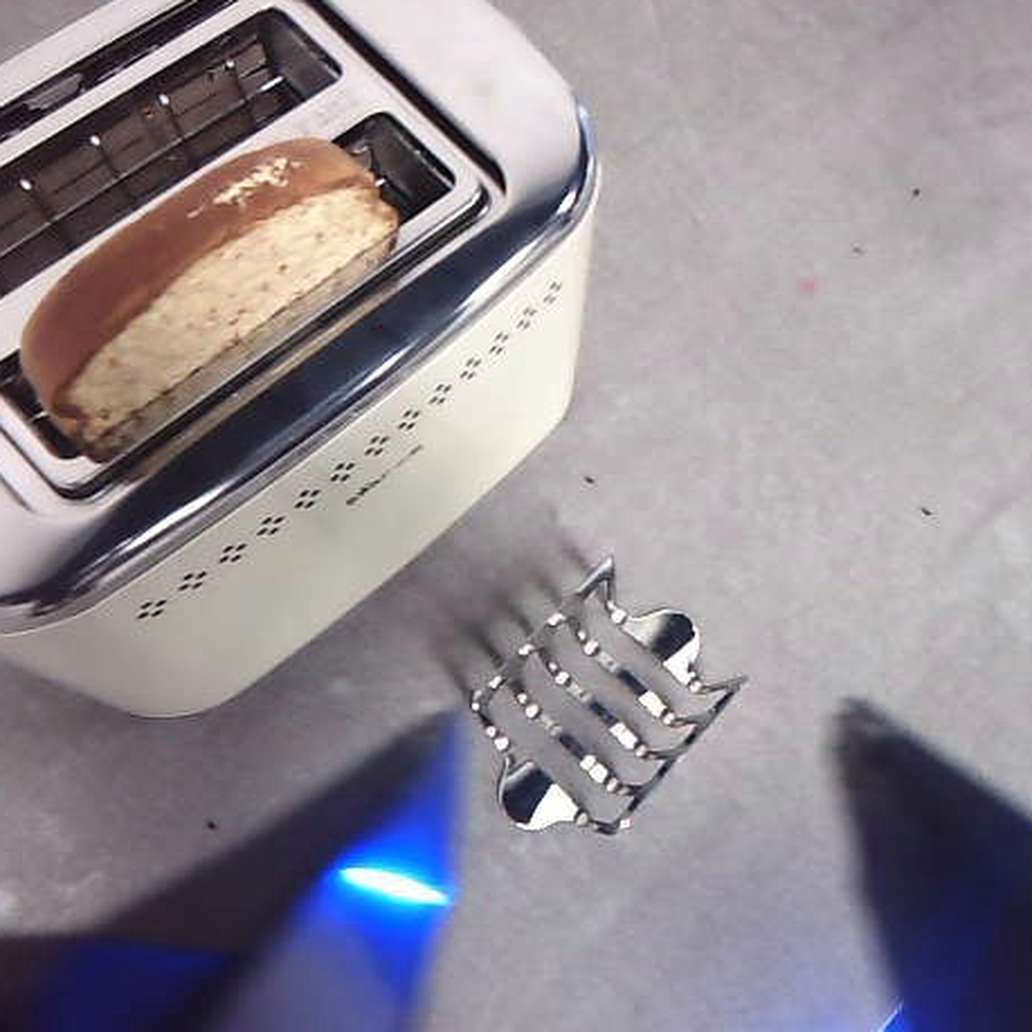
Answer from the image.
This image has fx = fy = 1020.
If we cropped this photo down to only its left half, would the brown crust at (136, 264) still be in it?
yes
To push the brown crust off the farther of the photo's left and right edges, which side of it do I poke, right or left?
left
